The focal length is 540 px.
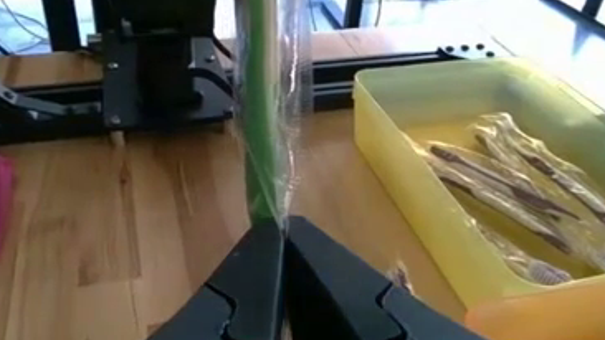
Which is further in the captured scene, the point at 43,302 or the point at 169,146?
the point at 169,146

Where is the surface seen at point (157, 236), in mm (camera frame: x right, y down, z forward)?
(-110, 51, 399)

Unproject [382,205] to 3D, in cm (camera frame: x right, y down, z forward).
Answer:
(6.4, 2.9, 45.2)

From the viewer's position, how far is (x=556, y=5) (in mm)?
3220

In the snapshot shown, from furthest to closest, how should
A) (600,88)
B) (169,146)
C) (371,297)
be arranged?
(600,88) → (169,146) → (371,297)

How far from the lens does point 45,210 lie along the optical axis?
40.7 cm

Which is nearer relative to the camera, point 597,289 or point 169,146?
point 597,289

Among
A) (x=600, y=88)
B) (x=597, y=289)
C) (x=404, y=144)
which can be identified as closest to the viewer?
(x=597, y=289)

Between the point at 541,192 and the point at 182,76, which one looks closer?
the point at 541,192

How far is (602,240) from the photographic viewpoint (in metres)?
0.413

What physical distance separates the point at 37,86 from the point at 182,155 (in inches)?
7.18

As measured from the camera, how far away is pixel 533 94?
55.1 centimetres

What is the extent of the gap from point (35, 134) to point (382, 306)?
47.7 centimetres

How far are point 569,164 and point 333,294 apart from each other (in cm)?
44.5

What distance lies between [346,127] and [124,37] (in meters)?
0.229

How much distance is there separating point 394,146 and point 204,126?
0.610 ft

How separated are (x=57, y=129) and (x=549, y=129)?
458mm

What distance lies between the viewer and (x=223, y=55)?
21.24 inches

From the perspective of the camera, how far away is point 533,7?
10.472ft

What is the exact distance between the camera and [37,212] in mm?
404

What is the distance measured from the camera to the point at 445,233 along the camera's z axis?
386 millimetres

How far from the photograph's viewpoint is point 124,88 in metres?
0.509

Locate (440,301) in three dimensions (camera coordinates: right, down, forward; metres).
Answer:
(0.091, 0.088, 0.378)
